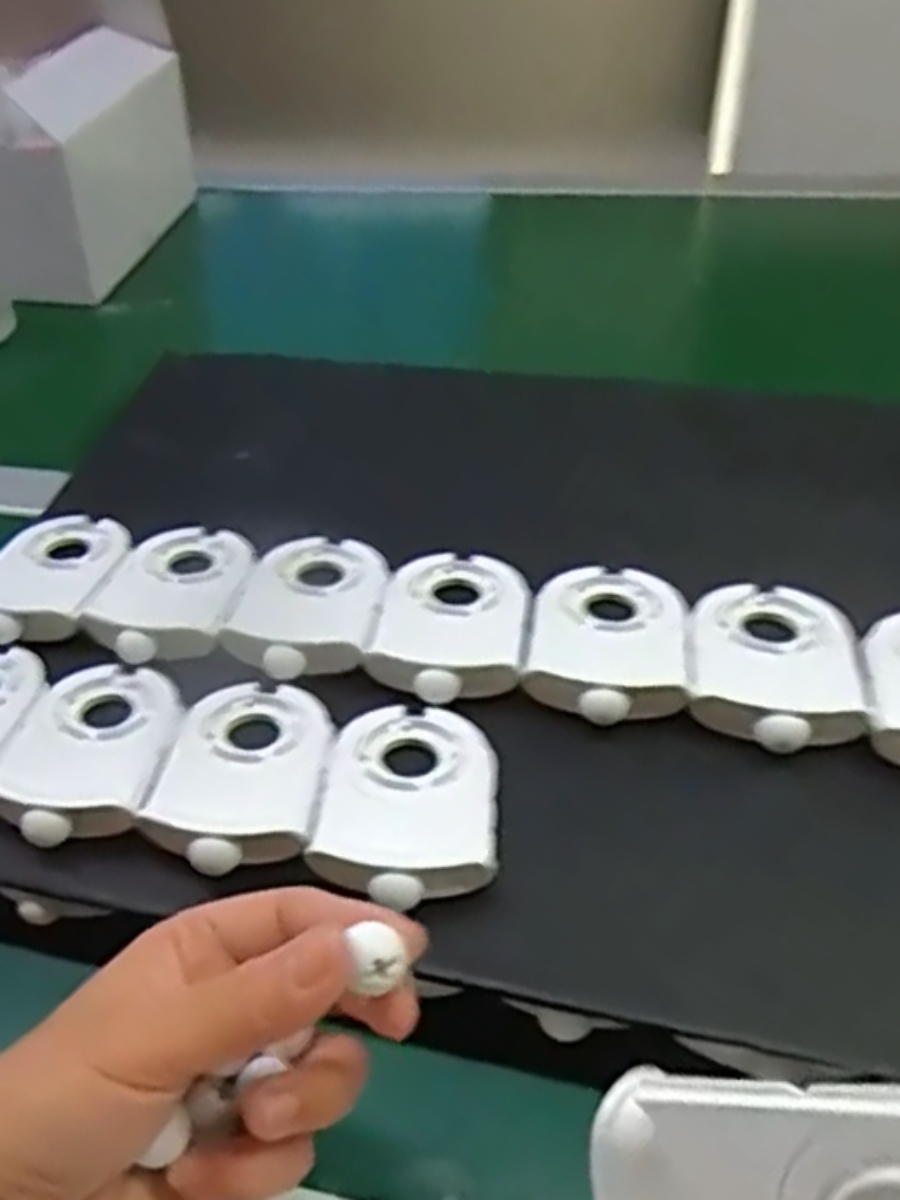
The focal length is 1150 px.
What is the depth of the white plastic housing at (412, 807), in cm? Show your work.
Edge pixels: (399, 704), (399, 910)
Physical size ~ 7.0 cm
Size in the image = 910 - 704 = 206 px
Distance = focal length * physical size / size in the image = 1150 * 7.0 / 206 = 39.1 cm
